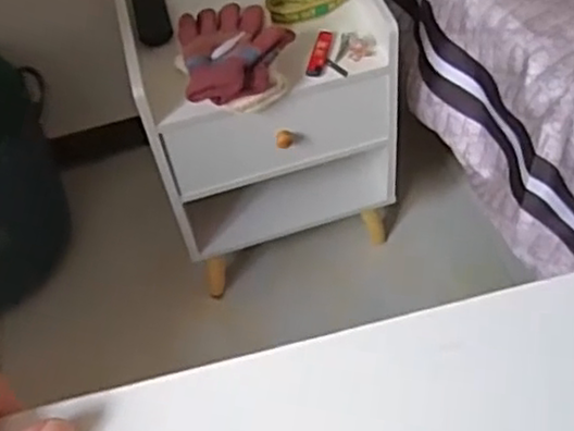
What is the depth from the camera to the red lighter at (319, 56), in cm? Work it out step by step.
Edges: (327, 31), (313, 77)
Actual span across the line of sight ≈ 6.2 cm
Span in the image = √((327 - 313)² + (77 - 31)²) = 48 px
Focal length ≈ 730 px
Depth = focal length · actual span / span in the image = 730 · 6.2 / 48 = 94.3 cm
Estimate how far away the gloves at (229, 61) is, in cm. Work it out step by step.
Edges: (177, 38), (295, 38)
Actual span across the line of sight ≈ 14.6 cm
Span in the image = 295 - 177 = 118 px
Depth = focal length · actual span / span in the image = 730 · 14.6 / 118 = 90.3 cm
